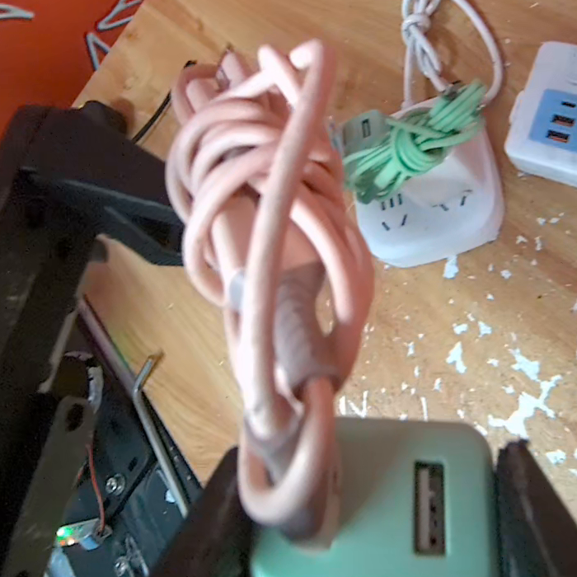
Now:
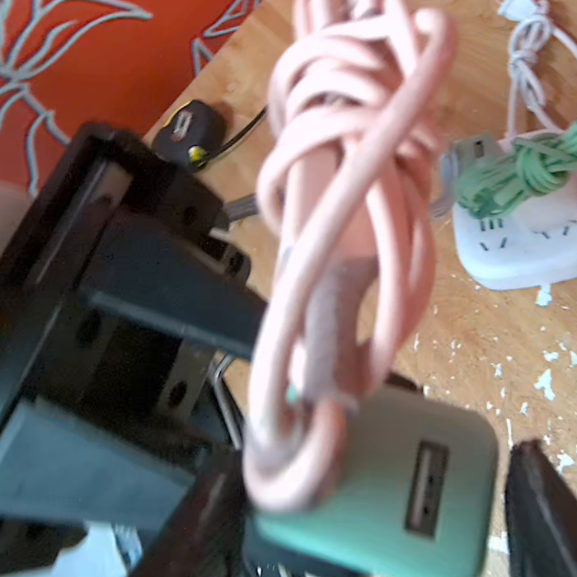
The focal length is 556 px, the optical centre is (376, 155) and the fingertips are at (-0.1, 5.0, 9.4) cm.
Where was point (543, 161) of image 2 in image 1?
[415, 141]
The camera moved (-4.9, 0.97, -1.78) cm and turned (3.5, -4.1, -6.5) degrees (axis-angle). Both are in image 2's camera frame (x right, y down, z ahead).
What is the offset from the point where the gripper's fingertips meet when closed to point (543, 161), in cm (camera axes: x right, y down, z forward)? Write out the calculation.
Same point in image 1: (415, 141)
Lens distortion: small
Corrected for the turn = (415, 141) rotated by (-3.5, 4.1, 6.5) degrees = (455, 182)
Shift in x = 455 - 543 = -88 px
Pixels from centre = 455 - 376 = 79 px
Depth = (focal length · move right - pixels from centre · move ahead) / shift = (556 · (-4.9) - 79 · (-1.78)) / (-88) = (-2724.4 - (-140.62)) / (-88) = -2583.78 / (-88) = 29.4 cm
Right of the camera = (x - centre x) · depth / focal length = (543 - 376) · 29.4 / 556 = 8.8 cm
Down from the camera = (y - centre y) · depth / focal length = (161 - 155) · 29.4 / 556 = 0.3 cm
From the fingertips = (right, down, depth) - fingertips = (8.8, 0.3, 29.4) - (-0.1, 5.0, 9.4) = (8.9, -4.7, 20.0) cm
Is that point where the fingertips would close? no
